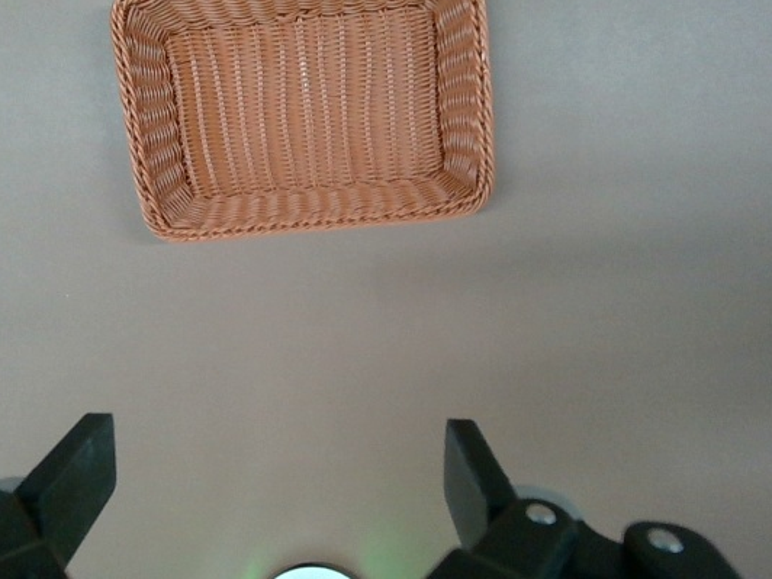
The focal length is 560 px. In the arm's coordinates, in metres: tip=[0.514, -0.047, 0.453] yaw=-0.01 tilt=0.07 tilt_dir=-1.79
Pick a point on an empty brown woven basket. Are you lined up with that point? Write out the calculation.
Empty brown woven basket: at (304, 219)
Going straight down, the gripper lands at: (313, 228)
Gap right in the picture ~ -0.007 m
Gap up in the picture ~ 0.017 m
Picture right, in the arm's axes = (cos(yaw), sin(yaw)) = (cos(-0.01), sin(-0.01)) = (1.000, -0.010)
Picture up, in the arm's axes = (-sin(yaw), cos(yaw)) = (0.010, 1.000)
Move = gap right * picture right + gap up * picture up = -0.007 * (1.000, -0.010) + 0.017 * (0.010, 1.000) = (-0.007, 0.017) m
Goal = tip + move = (0.514, -0.047) + (-0.007, 0.017) = (0.507, -0.030) m
Distance to move = sqrt((-0.007)**2 + 0.017**2) = 0.018 m
Lined up (within 0.02 m)? 0.018 < 0.02, so yes
